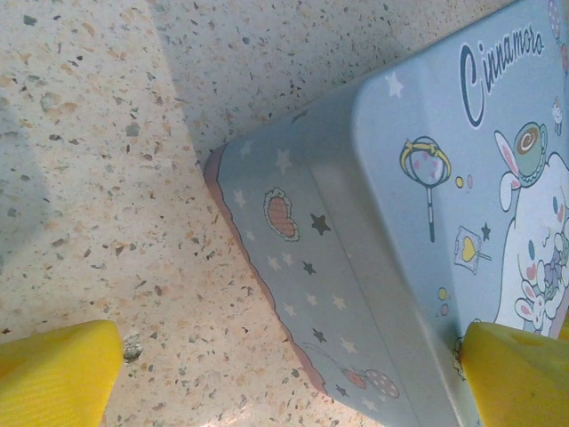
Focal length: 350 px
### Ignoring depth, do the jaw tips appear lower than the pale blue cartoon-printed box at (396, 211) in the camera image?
yes

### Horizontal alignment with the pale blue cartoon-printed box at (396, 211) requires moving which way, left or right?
right

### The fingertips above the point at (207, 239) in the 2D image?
no

